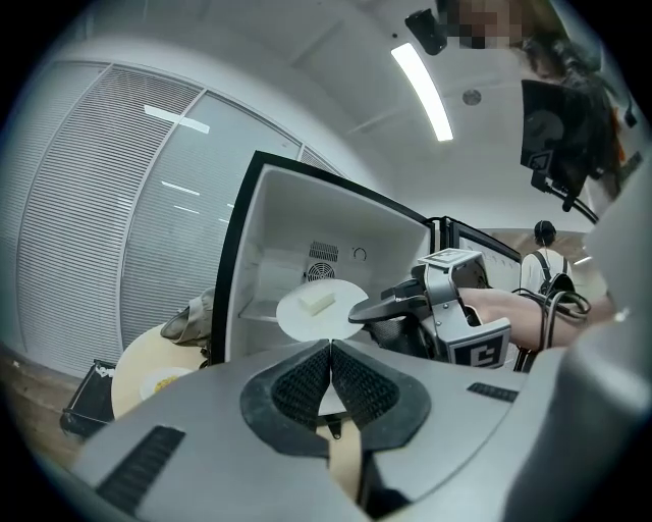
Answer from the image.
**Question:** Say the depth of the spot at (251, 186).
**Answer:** Roughly 19.9 centimeters.

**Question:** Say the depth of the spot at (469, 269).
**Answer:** Roughly 15.0 centimeters.

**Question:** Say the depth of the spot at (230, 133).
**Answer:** Roughly 96.1 centimeters.

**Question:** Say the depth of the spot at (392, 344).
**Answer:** Roughly 16.5 centimeters.

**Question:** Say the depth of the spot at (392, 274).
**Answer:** Roughly 41.1 centimeters.

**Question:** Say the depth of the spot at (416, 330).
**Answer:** Roughly 15.4 centimeters.

